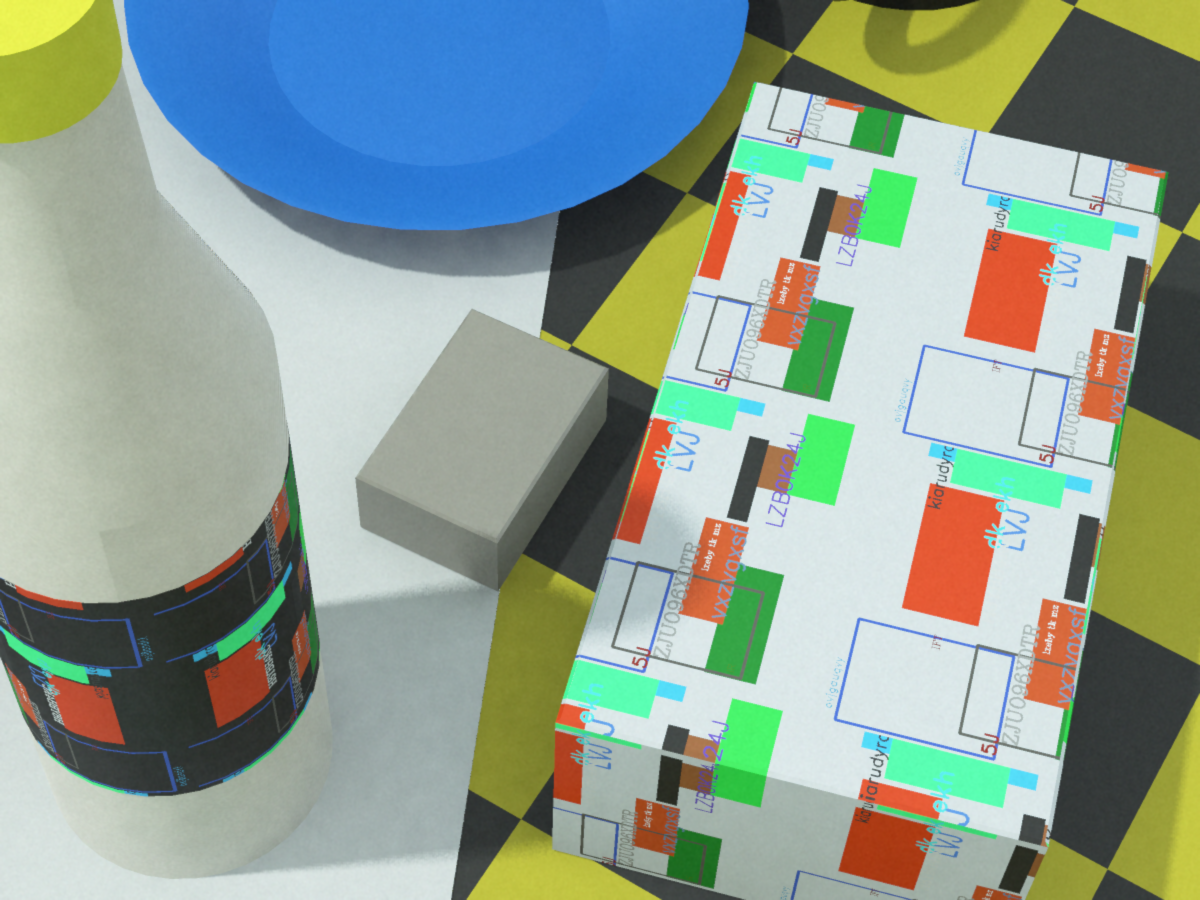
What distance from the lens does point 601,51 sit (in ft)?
2.029

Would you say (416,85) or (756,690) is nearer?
(756,690)

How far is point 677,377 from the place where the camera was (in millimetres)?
496

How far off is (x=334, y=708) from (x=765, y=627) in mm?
106

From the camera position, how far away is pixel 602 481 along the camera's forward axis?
0.552 m

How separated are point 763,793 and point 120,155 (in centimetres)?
18.4

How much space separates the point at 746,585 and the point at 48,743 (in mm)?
137

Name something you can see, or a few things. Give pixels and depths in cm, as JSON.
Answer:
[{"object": "box", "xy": [864, 517], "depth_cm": 47.8}]

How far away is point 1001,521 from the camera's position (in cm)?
47.9

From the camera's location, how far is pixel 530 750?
0.515 m

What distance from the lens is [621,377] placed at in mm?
568

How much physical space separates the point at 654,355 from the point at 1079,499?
0.127m

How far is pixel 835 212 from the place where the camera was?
52.1 centimetres

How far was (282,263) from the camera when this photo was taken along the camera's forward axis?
58.3 cm

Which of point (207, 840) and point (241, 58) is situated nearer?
point (207, 840)

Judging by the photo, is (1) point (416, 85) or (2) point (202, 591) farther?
(1) point (416, 85)

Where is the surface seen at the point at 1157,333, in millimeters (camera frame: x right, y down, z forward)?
(134, -28, 580)

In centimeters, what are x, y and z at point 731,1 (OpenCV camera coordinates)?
(3.3, -11.3, 60.6)
